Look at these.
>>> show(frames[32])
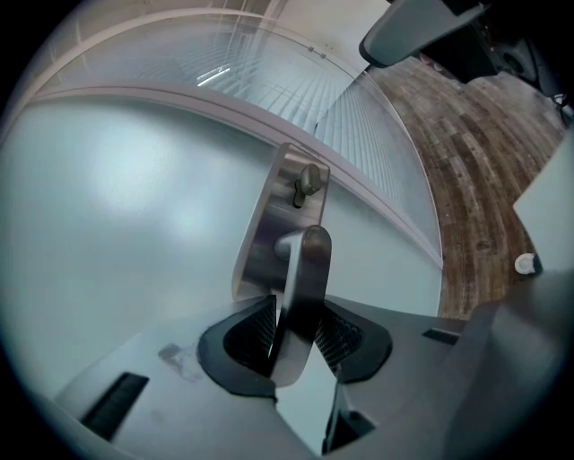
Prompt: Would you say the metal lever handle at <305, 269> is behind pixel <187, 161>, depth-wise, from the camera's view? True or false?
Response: False

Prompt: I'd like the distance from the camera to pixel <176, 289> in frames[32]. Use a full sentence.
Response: The z-distance from the camera to pixel <176, 289> in frames[32] is 120 millimetres.

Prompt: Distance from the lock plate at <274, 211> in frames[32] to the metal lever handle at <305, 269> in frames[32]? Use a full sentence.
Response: distance from the metal lever handle at <305, 269> in frames[32] to the lock plate at <274, 211> in frames[32] is roughly 60 millimetres

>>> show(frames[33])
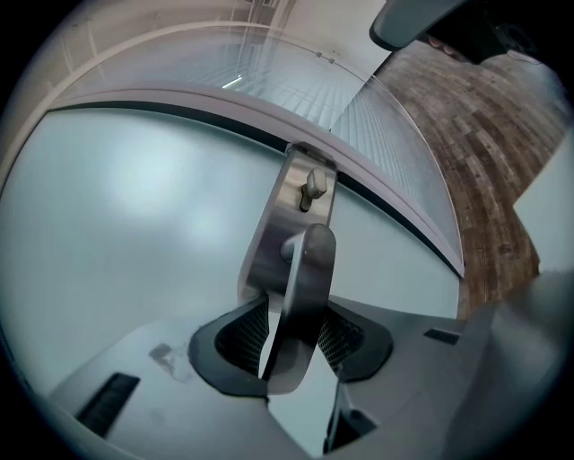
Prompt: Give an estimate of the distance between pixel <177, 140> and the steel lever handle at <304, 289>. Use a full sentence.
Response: The real-world distance between pixel <177, 140> and the steel lever handle at <304, 289> is approximately 222 millimetres.

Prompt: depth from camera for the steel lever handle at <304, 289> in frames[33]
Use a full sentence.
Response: The depth at the steel lever handle at <304, 289> in frames[33] is 79 millimetres.

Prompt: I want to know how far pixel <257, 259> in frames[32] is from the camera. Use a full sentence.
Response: The depth of pixel <257, 259> in frames[32] is 114 millimetres.

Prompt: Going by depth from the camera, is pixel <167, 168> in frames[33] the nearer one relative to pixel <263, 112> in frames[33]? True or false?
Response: True

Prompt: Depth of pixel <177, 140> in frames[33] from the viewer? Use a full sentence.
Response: Seen from the camera, pixel <177, 140> in frames[33] lies at a depth of 128 millimetres.

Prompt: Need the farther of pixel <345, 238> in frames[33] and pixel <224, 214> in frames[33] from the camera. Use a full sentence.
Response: Comparing how far pixel <345, 238> in frames[33] and pixel <224, 214> in frames[33] are from the camera, the farther is pixel <345, 238> in frames[33].

